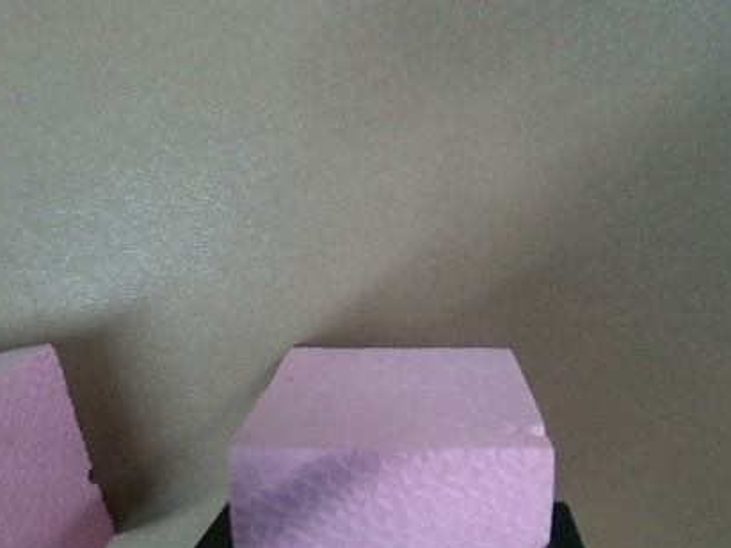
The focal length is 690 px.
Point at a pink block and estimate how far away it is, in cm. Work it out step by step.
Pixel: (393, 470)
Edge pixels: (233, 530), (548, 530)
Apparent size = 548 - 233 = 315 px
True size ≈ 5.9 cm
Depth = focal length · true size / apparent size = 690 · 5.9 / 315 = 12.9 cm
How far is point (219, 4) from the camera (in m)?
0.166
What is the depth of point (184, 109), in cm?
17.2
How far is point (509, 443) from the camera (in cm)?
12.9
